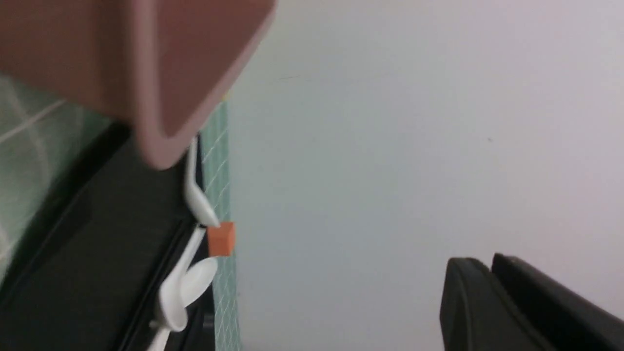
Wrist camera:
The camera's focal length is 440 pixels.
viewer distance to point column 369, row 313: 33 inches
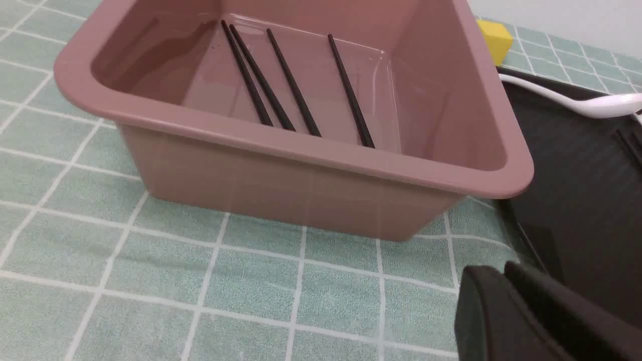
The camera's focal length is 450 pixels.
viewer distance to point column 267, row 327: 9 inches
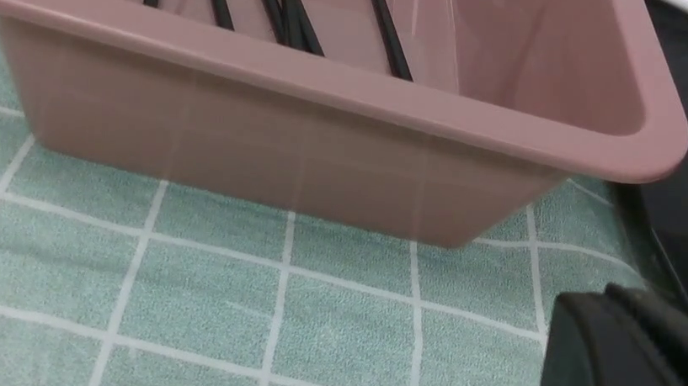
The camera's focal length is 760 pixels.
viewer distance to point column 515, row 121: 8 inches
